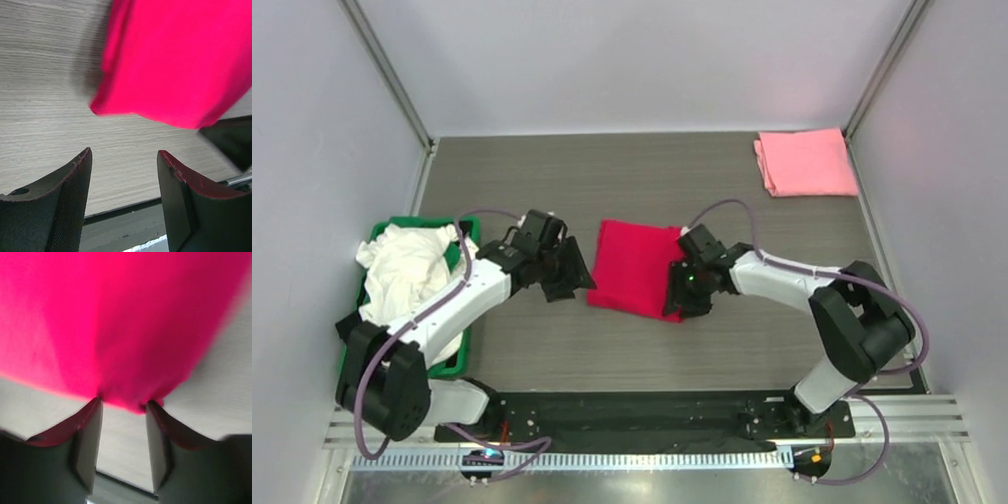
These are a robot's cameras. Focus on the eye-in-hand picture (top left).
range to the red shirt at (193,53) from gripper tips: 14 cm.
